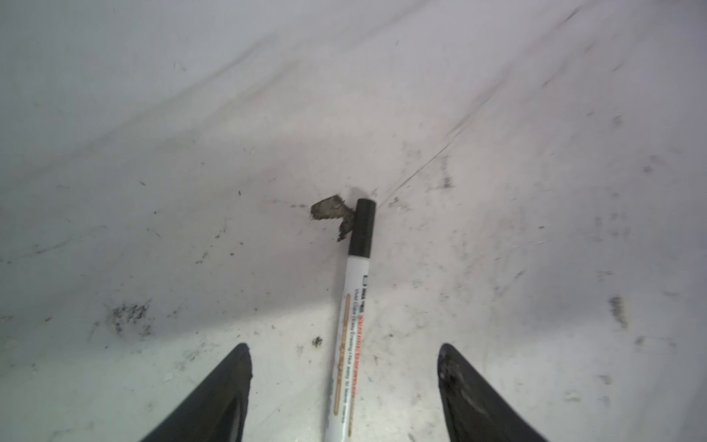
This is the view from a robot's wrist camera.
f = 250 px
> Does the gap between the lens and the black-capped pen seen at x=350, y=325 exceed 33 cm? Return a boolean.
False
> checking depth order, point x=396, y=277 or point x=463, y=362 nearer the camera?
Point x=463, y=362.
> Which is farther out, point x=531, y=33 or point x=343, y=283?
Point x=531, y=33.
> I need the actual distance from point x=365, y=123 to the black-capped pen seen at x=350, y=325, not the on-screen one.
12.7 cm.
